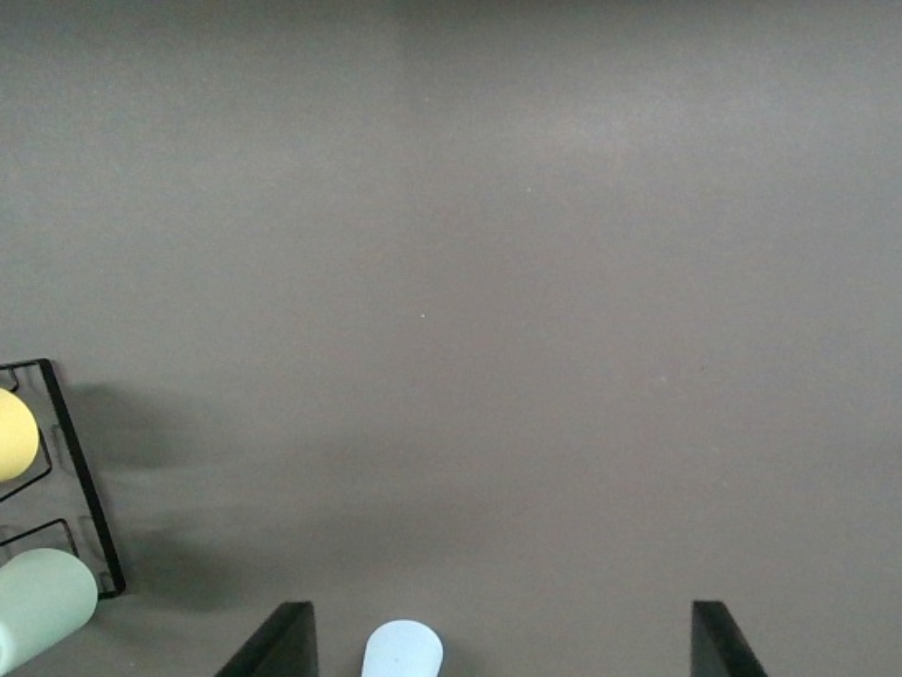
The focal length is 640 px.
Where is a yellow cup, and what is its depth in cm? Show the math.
Pixel: (20, 436)
Endpoints: (19, 400), (19, 474)
Apparent span = 474 - 400 = 74 px
Real span: about 5.7 cm
Distance from the camera = focal length * real span / apparent span = 640 * 5.7 / 74 = 49.3 cm
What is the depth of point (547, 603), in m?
0.634
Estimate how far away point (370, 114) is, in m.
0.515
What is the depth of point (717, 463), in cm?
60.8
